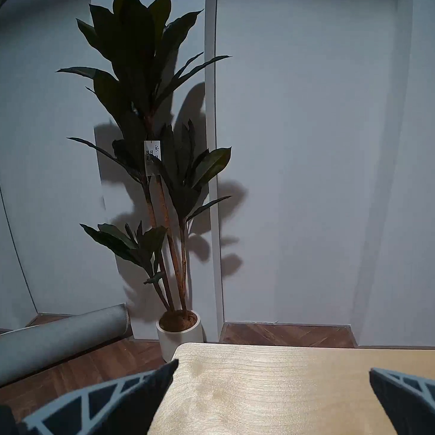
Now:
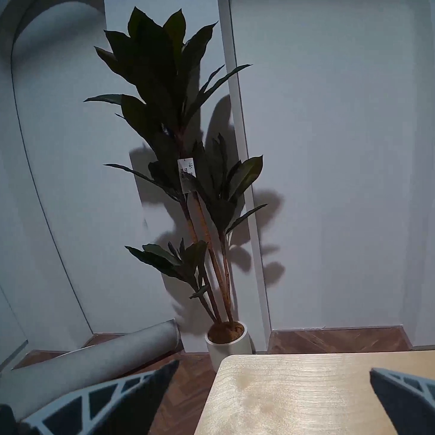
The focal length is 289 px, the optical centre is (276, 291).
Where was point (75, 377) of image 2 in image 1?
[20, 357]
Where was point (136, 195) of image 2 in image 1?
[96, 172]
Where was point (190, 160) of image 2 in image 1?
[157, 143]
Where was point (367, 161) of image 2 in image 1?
[332, 166]
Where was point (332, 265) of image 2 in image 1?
[289, 262]
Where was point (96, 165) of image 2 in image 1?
[59, 137]
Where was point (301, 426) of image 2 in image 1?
[251, 411]
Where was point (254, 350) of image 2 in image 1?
[205, 340]
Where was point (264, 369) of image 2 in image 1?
[219, 358]
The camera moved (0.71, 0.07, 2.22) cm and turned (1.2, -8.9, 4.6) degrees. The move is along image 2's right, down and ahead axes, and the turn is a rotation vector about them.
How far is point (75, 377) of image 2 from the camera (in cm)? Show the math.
In image 1: (20, 357)
Lens distortion: too large to triangulate
Estimated depth ≈ 138.5 cm
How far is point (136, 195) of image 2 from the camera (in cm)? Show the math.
In image 1: (96, 172)
Lens distortion: too large to triangulate
Estimated depth ≈ 146.5 cm
